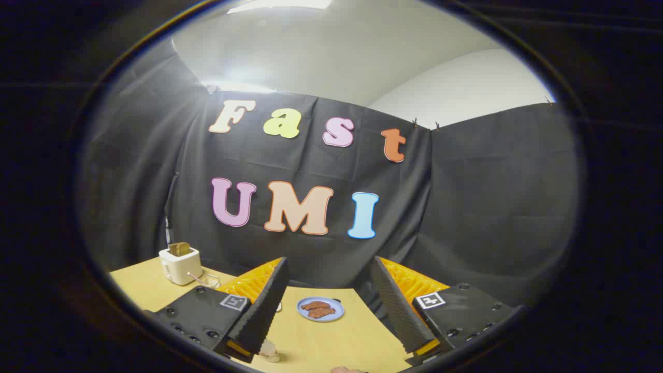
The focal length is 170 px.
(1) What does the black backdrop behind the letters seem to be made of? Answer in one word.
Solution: Fabric
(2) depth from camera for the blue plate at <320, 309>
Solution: 21.1 inches.
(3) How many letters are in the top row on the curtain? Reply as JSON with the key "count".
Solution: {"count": 4}
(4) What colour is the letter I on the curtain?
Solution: The letter I is light blue.
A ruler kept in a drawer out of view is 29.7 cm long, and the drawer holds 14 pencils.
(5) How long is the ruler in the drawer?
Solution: The ruler in the drawer is 29.7 cm long.
